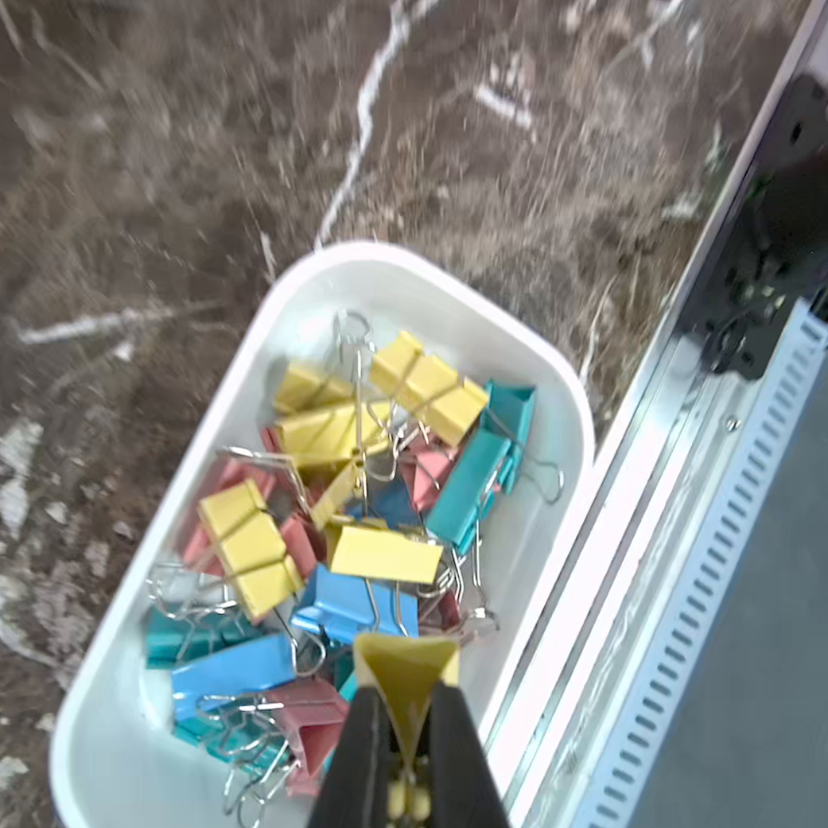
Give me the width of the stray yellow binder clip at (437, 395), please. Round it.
about 0.03 m
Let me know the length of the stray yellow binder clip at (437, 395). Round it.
about 0.05 m
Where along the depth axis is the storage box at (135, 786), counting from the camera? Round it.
about 0.22 m
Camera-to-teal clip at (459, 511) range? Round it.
about 0.24 m
